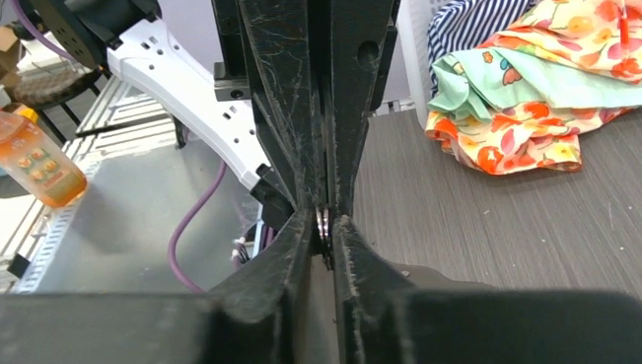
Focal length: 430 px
Of the surface at (43, 259) and the surface at (102, 3), the one farther from the camera is the surface at (43, 259).
Of the surface at (156, 165) and the surface at (79, 129), the one farther from the camera is the surface at (79, 129).
Of the surface at (213, 322) and the surface at (171, 154), the one farther from the camera is the surface at (171, 154).
In the real scene, the surface at (102, 3) and the surface at (79, 129) are separated by 60.0 cm, point to point.
The camera's distance to the surface at (445, 114) comes out to 54.8 cm.
The real-world distance between the surface at (43, 259) and the surface at (445, 114) is approximately 63.2 cm.
Measured in 3D, the distance from the surface at (156, 165) to the surface at (171, 154) is 3.1 cm.
